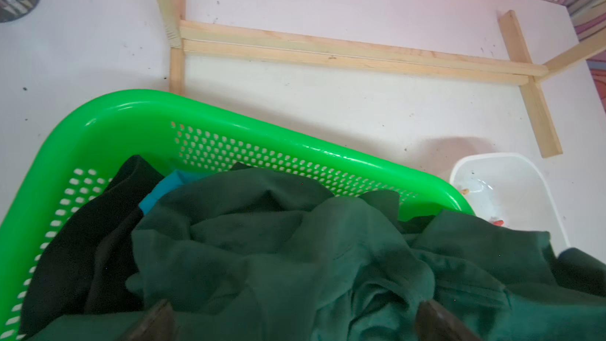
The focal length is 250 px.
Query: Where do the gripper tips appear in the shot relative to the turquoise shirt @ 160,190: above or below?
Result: below
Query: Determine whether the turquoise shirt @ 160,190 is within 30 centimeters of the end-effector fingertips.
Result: yes
